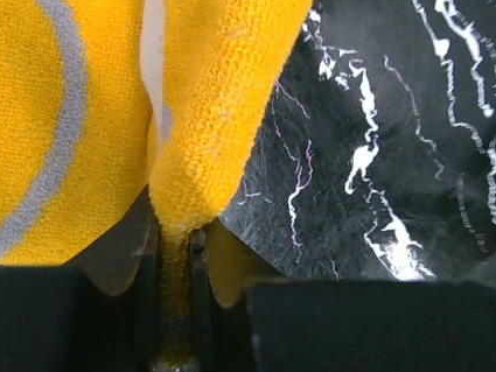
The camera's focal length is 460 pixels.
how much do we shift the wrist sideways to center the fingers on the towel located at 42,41 42 millimeters to the left
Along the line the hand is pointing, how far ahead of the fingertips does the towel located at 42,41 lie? About 33 millimeters
